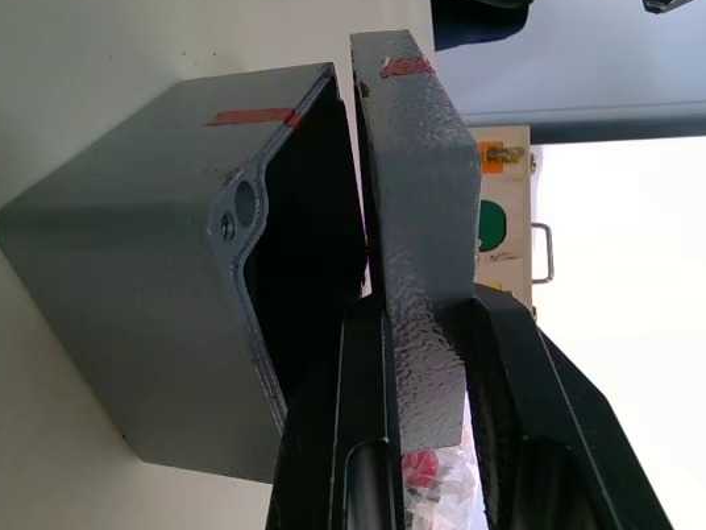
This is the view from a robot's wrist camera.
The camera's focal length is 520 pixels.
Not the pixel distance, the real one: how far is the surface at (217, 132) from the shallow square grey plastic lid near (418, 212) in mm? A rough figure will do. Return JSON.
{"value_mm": 44}
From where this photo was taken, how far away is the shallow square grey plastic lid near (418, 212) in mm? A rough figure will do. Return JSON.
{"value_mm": 80}
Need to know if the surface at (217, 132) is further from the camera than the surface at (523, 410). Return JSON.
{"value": true}
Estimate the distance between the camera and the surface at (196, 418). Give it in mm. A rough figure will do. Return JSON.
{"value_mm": 102}
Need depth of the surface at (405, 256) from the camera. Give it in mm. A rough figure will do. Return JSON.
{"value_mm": 84}
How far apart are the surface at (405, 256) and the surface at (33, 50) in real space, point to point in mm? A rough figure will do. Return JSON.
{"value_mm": 70}
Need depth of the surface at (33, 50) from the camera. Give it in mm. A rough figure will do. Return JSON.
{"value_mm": 84}
